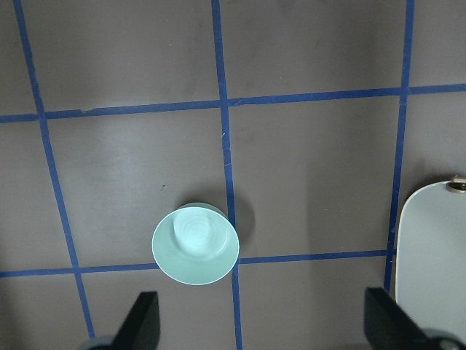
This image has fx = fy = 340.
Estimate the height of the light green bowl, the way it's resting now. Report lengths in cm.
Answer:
about 4.0 centimeters
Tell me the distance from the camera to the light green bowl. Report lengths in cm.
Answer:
about 50.5 centimeters
